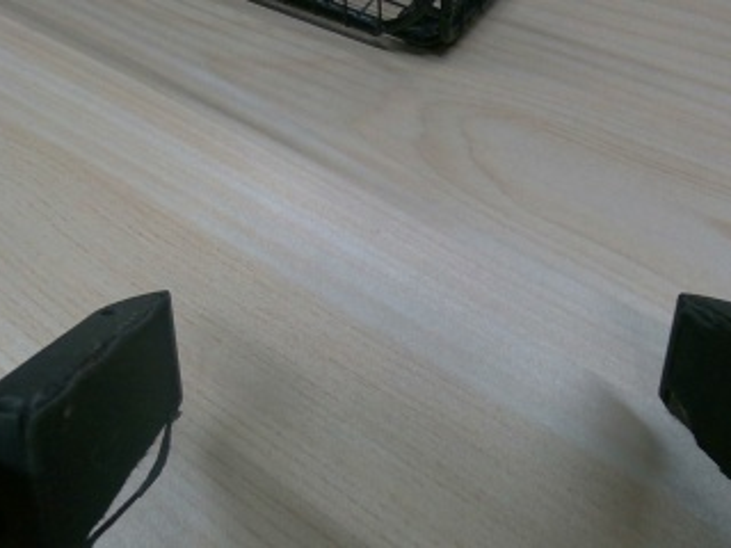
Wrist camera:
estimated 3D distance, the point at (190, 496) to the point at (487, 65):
0.146 m.
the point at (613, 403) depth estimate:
0.103 m.
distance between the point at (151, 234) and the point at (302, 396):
0.062 m.
